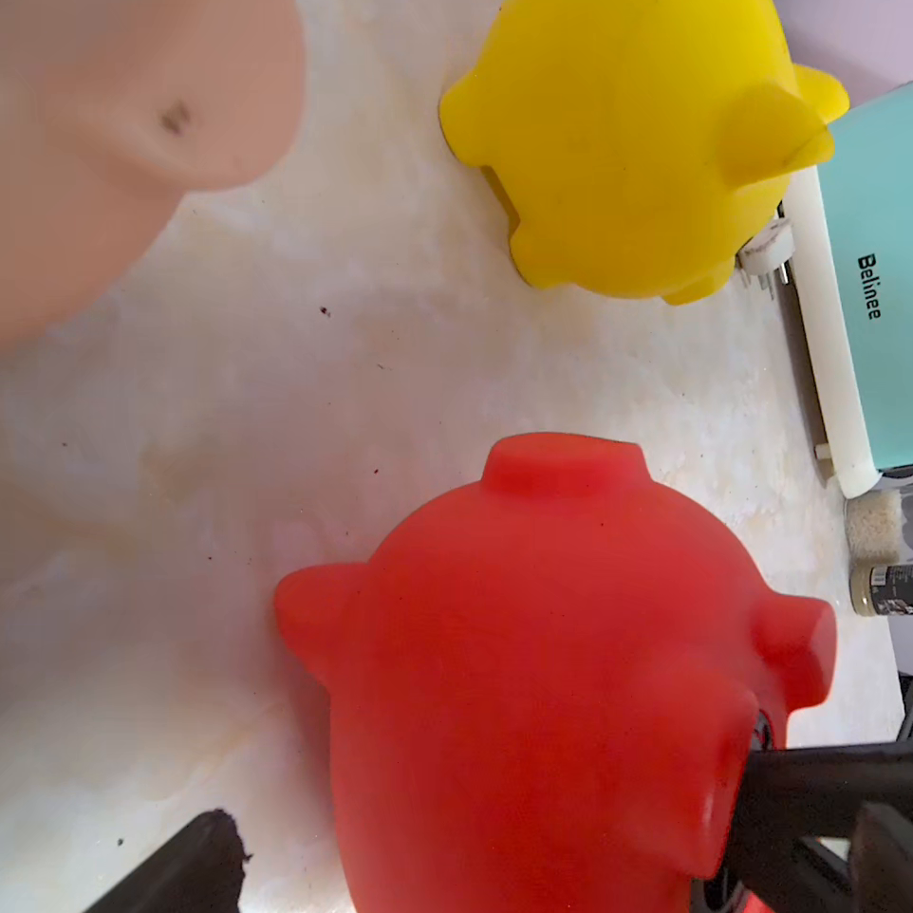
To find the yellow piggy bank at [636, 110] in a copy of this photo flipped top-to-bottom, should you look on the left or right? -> Right.
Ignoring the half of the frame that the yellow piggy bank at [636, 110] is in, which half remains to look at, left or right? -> Left.
